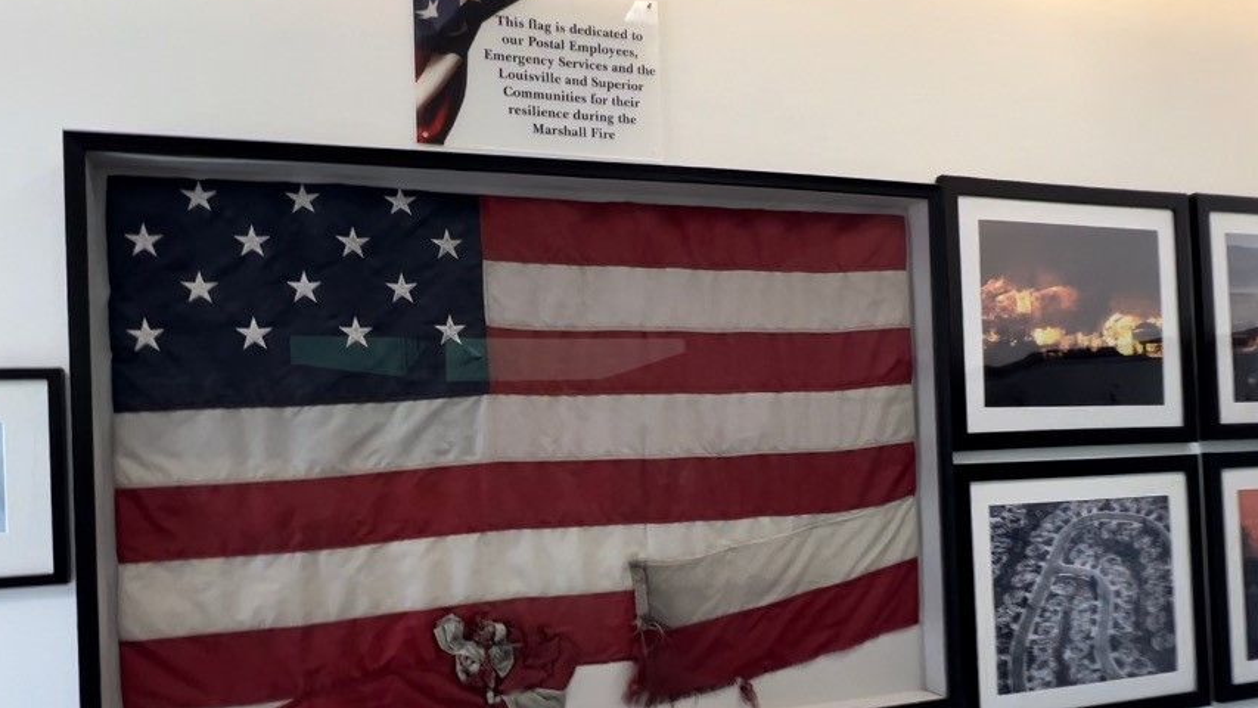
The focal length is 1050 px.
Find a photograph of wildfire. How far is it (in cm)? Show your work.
Location: (1069, 314)
Opposite edges: (985, 220), (1149, 404)
Size in the image = sqrt((1149 - 985)^2 + (404 - 220)^2) = 246 px
True size ≈ 31.1 cm
Distance from the camera = focal length * true size / size in the image = 1050 * 31.1 / 246 = 132.7 cm
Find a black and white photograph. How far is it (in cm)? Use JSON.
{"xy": [1080, 592], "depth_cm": 132.8}
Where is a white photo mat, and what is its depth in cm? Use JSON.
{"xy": [987, 590], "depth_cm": 127.8}
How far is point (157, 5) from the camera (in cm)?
104.1
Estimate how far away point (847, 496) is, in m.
1.235
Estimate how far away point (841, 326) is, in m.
1.240
